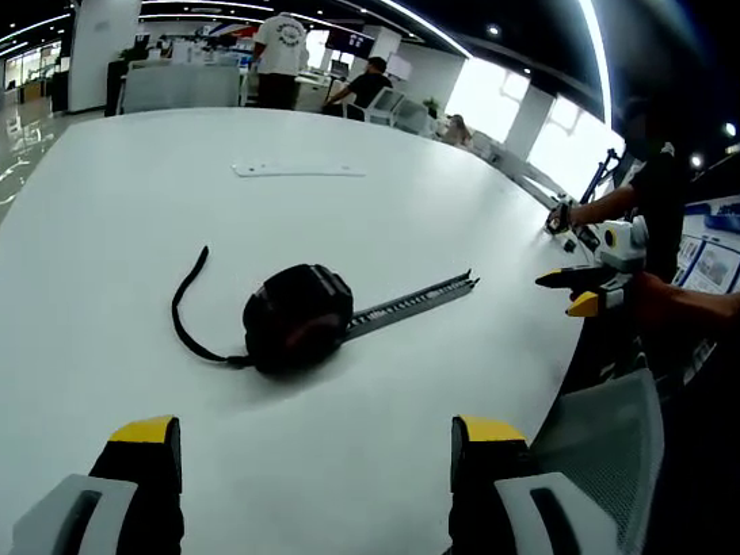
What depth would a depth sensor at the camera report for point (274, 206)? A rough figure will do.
Approximately 40 cm.

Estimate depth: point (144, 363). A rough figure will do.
Approximately 17 cm.

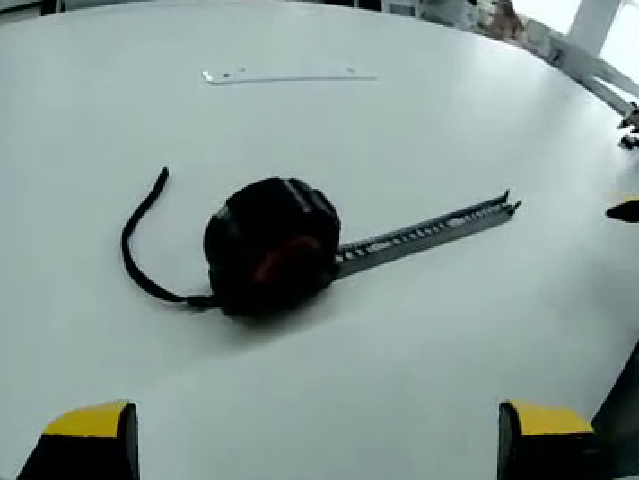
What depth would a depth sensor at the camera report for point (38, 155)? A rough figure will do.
Approximately 31 cm.

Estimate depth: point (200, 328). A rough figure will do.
Approximately 24 cm.

